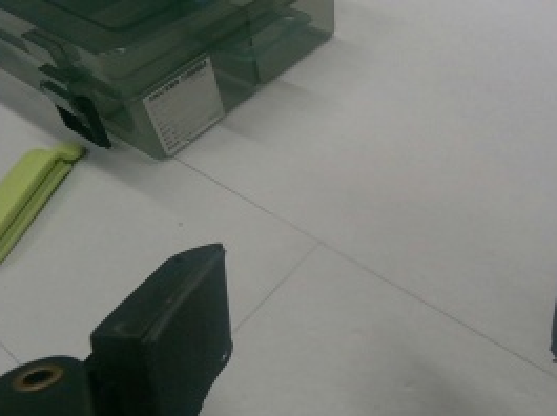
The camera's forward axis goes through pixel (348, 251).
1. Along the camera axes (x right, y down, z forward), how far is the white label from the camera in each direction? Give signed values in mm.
[-68, -60, 188]
